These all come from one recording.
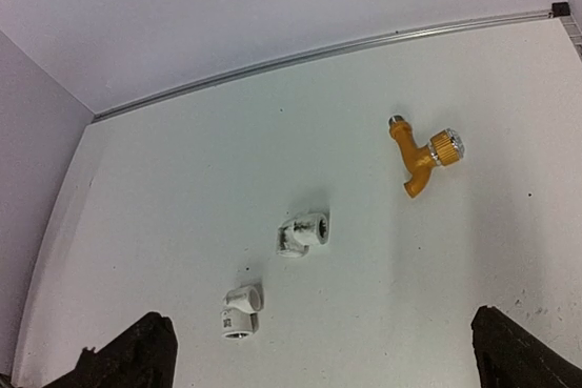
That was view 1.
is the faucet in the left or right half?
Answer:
right
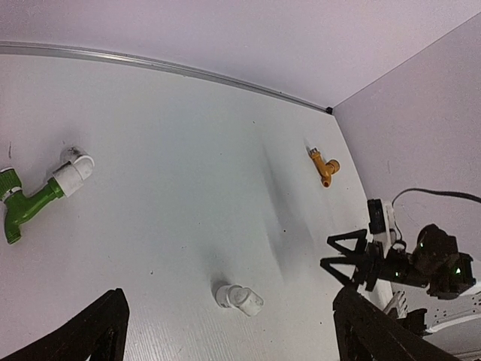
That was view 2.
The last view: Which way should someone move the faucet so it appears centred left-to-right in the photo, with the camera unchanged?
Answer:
right
